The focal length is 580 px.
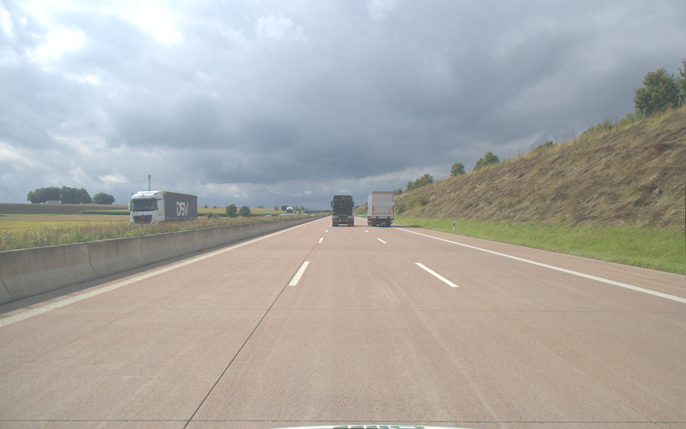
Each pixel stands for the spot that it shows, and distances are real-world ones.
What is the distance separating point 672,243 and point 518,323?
59.9ft

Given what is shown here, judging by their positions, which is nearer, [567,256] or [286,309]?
[286,309]

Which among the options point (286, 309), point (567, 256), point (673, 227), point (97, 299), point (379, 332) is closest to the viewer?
point (379, 332)

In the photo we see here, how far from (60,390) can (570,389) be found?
4.44 m

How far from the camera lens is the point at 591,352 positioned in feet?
21.1

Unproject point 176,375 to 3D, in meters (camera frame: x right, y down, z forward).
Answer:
(-1.62, 1.48, 5.43)

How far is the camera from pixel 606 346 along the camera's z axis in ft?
22.1

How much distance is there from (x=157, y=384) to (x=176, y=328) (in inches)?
93.6

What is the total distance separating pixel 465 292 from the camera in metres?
11.2

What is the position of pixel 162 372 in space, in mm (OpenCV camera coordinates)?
(-1792, 1481, 5544)

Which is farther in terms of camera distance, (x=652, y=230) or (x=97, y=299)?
(x=652, y=230)

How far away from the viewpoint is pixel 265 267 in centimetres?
1623

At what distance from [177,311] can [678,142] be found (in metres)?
36.3

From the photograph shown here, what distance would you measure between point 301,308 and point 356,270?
6101 millimetres

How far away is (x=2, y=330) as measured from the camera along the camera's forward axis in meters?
7.39

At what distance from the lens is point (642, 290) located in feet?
38.7

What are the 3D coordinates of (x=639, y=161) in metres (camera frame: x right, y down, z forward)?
(19.32, -3.13, 38.29)

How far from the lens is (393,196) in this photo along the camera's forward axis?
65629 mm

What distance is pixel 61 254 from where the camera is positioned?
11992 millimetres

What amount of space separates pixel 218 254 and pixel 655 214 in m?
20.6

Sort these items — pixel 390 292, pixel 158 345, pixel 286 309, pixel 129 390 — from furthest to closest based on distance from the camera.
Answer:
pixel 390 292 > pixel 286 309 > pixel 158 345 > pixel 129 390

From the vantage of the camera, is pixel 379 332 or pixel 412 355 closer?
pixel 412 355

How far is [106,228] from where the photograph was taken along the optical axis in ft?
52.9
